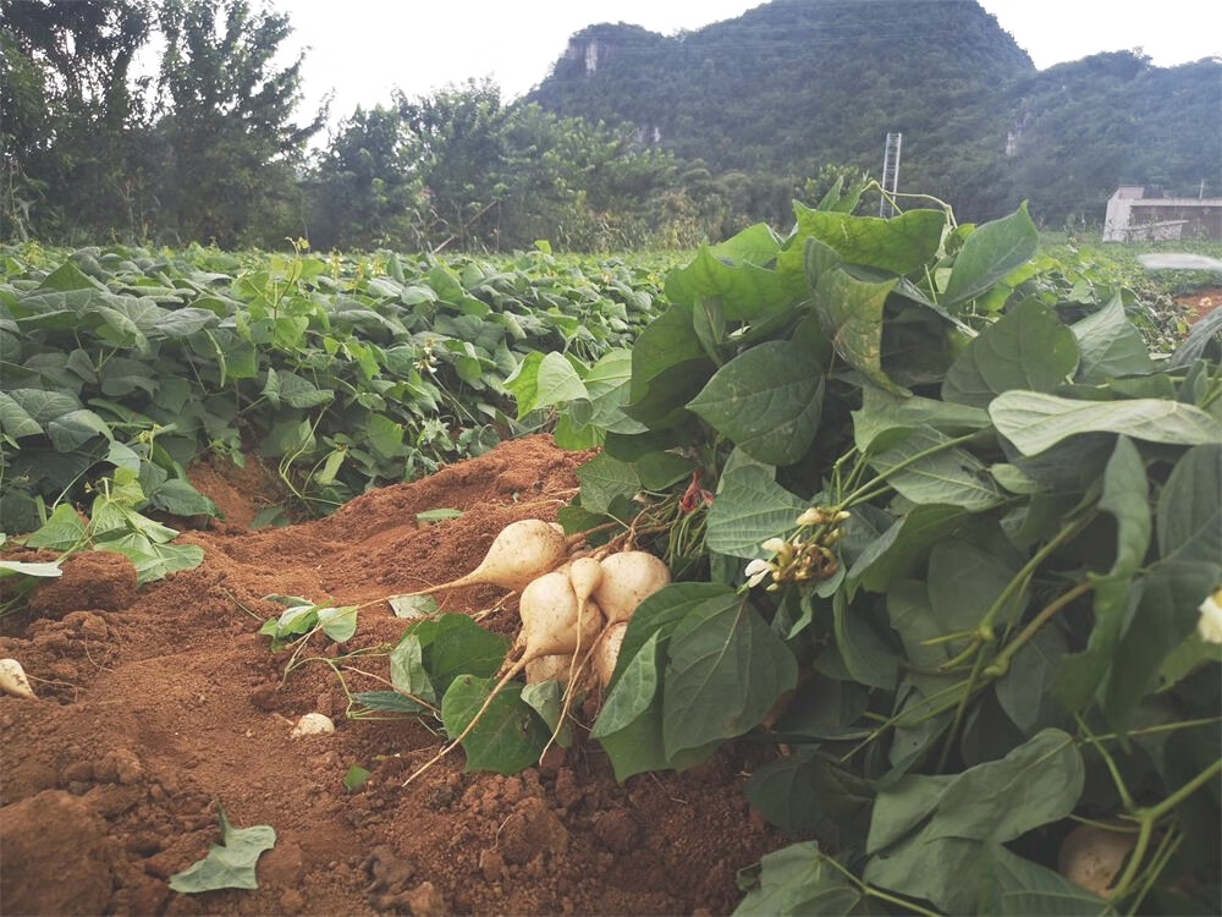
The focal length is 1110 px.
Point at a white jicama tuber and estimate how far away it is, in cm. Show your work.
Position in the image: (538, 641)
Opposite edges: (406, 785), (574, 592)
Span in the image = √((574 - 406)² + (785 - 592)²) = 256 px
True span ≈ 24.7 cm
Distance from the camera = focal length × true span / span in the image = 1110 × 24.7 / 256 = 107.1 cm
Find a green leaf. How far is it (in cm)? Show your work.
Position in the image: (721, 675)
Opposite edges: (669, 757), (759, 616)
Span in the image = √((759 - 669)² + (757 - 616)²) = 167 px
True span ≈ 14.0 cm
Distance from the camera = focal length × true span / span in the image = 1110 × 14.0 / 167 = 93.1 cm
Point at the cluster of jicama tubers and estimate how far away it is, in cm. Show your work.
Position in the image: (561, 608)
Opposite edges: (407, 781), (615, 552)
Span in the image = √((615 - 407)² + (781 - 552)²) = 309 px
True span ≈ 30.3 cm
Distance from the camera = focal length × true span / span in the image = 1110 × 30.3 / 309 = 108.8 cm
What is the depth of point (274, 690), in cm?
114.9
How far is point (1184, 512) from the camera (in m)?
0.687
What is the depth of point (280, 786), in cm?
100.0
